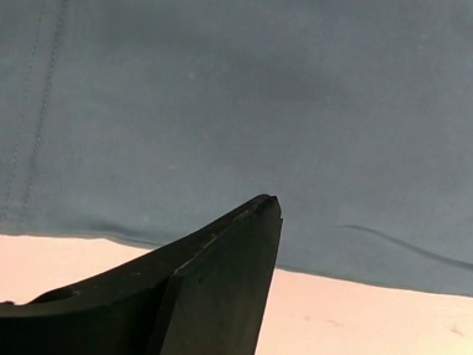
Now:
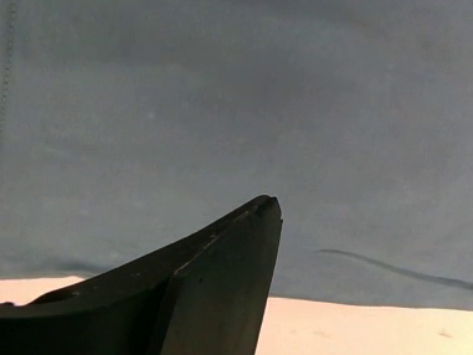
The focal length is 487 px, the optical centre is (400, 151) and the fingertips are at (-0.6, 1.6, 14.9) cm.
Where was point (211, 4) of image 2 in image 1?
out of view
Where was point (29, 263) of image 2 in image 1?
[65, 220]
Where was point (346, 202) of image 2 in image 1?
[372, 177]
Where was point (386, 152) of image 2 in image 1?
[414, 126]
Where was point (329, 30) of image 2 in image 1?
out of view
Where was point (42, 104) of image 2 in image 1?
[90, 59]
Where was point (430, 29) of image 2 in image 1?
[462, 1]
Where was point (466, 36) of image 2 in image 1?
out of view
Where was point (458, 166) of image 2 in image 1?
out of view
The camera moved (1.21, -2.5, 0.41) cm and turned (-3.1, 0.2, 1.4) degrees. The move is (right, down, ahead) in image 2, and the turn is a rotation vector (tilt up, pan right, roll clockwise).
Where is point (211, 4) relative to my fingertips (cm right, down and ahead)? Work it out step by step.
In image 1: out of view, so can't triangulate
Estimated depth ≈ 17.2 cm
Right of the camera = (x − centre x) × depth / focal length = (211 − 400) × 17.2 / 487 = -6.7 cm
Down from the camera = (y − centre y) × depth / focal length = (4 − 151) × 17.2 / 487 = -5.2 cm
From the fingertips = (right, down, depth) − fingertips = (-6.7, -5.2, 17.2) − (-0.6, 1.6, 14.9) = (-6.1, -6.8, 2.3) cm
Between the fingers? no
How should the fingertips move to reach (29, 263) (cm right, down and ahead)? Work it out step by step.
In image 1: (65, 220)
Lens distortion: small
With the camera's turn undone = (65, 220) rotated by (3.1, -0.2, -1.4) degrees = (66, 202)
Parallax in y = 202 − 263 = -61 px
Pixels from centre = 202 − 151 = 51 px
Depth = (focal length × move down − pixels from centre × move ahead) / parallax = (487 × (-2.5) − 51 × 0.41) / (-61) = (-1217.5 − 20.91) / (-61) = -1238.41 / (-61) = 20.3 cm
Right of the camera ≈ -15.7 cm
Down from the camera ≈ 4.7 cm
From the fingertips = (right, down, depth) − fingertips = (-15.7, 4.7, 20.3) − (-0.6, 1.6, 14.9) = (-15.1, 3.1, 5.4) cm
Between the fingers? no
